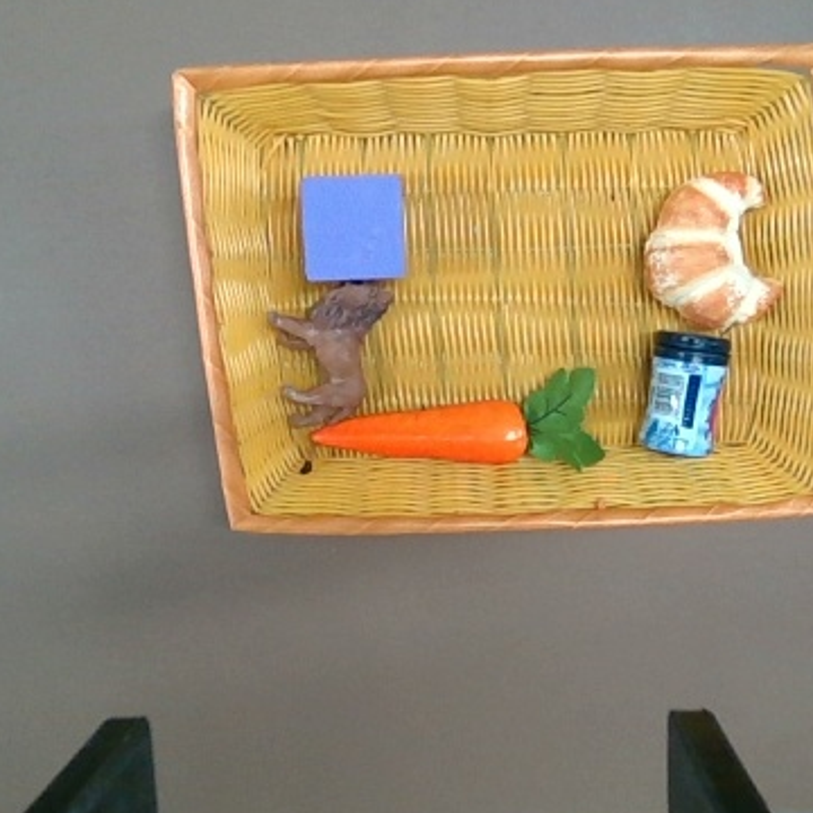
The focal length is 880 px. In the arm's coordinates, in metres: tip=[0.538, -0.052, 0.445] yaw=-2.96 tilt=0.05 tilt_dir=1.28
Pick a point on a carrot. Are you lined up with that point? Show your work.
Carrot: pixel (484, 432)
Where the gripper would land: (465, 391)
Gap right in the picture ~ 0.012 m
Gap up in the picture ~ -0.024 m
Picture right, in the arm's axes = (cos(yaw), sin(yaw)) = (cos(-2.96), sin(-2.96)) = (-0.984, -0.181)
Picture up, in the arm's axes = (-sin(yaw), cos(yaw)) = (0.181, -0.984)
Move = gap right * picture right + gap up * picture up = 0.012 * (-0.984, -0.181) + (-0.024) * (0.181, -0.984) = (-0.016, 0.021) m
Goal = tip + move = (0.538, -0.052) + (-0.016, 0.021) = (0.522, -0.031) m
Distance to move = sqrt((-0.016)**2 + 0.021**2) = 0.026 m
Lined up (within 0.02 m)? 0.026 >= 0.02, so no
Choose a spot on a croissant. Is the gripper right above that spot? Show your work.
Croissant: pixel (696, 269)
Where the gripper would land: (465, 391)
Gap right in the picture ~ 0.147 m
Gap up in the picture ~ 0.082 m
Picture right, in the arm's axes = (cos(yaw), sin(yaw)) = (cos(-2.96), sin(-2.96)) = (-0.984, -0.181)
Picture up, in the arm's axes = (-sin(yaw), cos(yaw)) = (0.181, -0.984)
Move = gap right * picture right + gap up * picture up = 0.147 * (-0.984, -0.181) + 0.082 * (0.181, -0.984) = (-0.130, -0.107) m
Goal = tip + move = (0.538, -0.052) + (-0.130, -0.107) = (0.408, -0.159) m
Distance to move = sqrt((-0.130)**2 + (-0.107)**2) = 0.168 m
Lined up (within 0.02 m)? 0.168 >= 0.02, so no
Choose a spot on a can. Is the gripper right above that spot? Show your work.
Can: pixel (689, 364)
Where the gripper would land: (465, 391)
Gap right in the picture ~ 0.145 m
Gap up in the picture ~ 0.021 m
Picture right, in the arm's axes = (cos(yaw), sin(yaw)) = (cos(-2.96), sin(-2.96)) = (-0.984, -0.181)
Picture up, in the arm's axes = (-sin(yaw), cos(yaw)) = (0.181, -0.984)
Move = gap right * picture right + gap up * picture up = 0.145 * (-0.984, -0.181) + 0.021 * (0.181, -0.984) = (-0.139, -0.047) m
Goal = tip + move = (0.538, -0.052) + (-0.139, -0.047) = (0.399, -0.099) m
Distance to move = sqrt((-0.139)**2 + (-0.047)**2) = 0.147 m
Lined up (within 0.02 m)? 0.147 >= 0.02, so no
